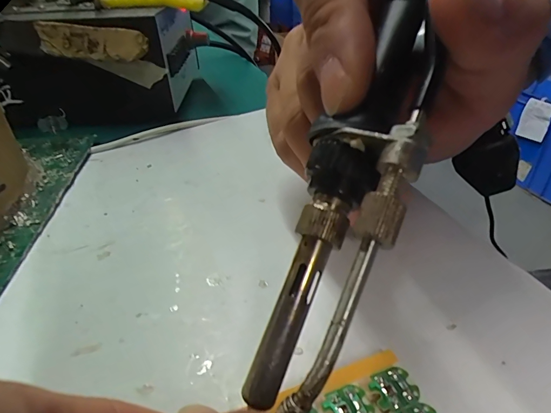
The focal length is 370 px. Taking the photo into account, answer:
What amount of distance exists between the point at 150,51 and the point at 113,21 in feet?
0.079

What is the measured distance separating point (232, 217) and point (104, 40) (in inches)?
5.29

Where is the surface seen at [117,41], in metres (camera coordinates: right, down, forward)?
(-0.092, -0.096, 0.213)

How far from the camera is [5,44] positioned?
21.0 centimetres

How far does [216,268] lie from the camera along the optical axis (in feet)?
0.462

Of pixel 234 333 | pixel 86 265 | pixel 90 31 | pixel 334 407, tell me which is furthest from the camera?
pixel 90 31

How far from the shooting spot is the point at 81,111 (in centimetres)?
24.1

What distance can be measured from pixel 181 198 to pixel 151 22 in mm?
112

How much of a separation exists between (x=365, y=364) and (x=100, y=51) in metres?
0.217

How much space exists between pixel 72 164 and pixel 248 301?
137 mm

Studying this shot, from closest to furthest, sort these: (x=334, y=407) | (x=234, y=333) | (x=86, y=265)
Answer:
(x=334, y=407)
(x=234, y=333)
(x=86, y=265)

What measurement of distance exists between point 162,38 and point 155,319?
18.0cm

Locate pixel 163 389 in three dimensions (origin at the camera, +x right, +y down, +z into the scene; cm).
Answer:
(-3.2, 5.2, 10.4)

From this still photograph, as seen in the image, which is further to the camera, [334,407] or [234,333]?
[234,333]

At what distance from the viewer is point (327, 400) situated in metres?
0.095

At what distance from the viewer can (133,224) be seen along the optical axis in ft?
0.539

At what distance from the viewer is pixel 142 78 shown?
0.230 meters

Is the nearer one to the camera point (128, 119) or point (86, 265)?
point (86, 265)

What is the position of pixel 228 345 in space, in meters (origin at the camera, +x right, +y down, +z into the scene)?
(-0.015, 0.043, 0.114)

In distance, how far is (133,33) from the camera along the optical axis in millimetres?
211

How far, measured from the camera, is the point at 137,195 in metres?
0.182

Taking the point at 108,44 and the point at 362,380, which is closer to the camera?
the point at 362,380

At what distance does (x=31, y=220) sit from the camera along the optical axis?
6.36 inches
